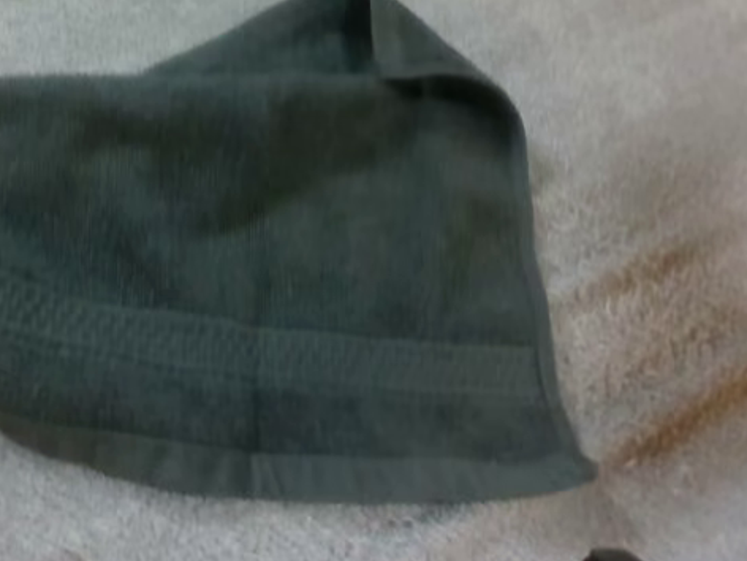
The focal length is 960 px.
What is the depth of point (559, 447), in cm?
39.9
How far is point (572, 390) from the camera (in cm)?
41.2
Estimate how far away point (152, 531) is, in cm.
34.3
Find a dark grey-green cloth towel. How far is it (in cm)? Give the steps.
Pixel: (231, 270)
Endpoints: (169, 61), (258, 496)
Size in the image = √((258 - 169)² + (496 - 61)²) = 444 px
Physical size ≈ 18.9 cm
Depth = focal length · physical size / size in the image = 960 · 18.9 / 444 = 40.9 cm
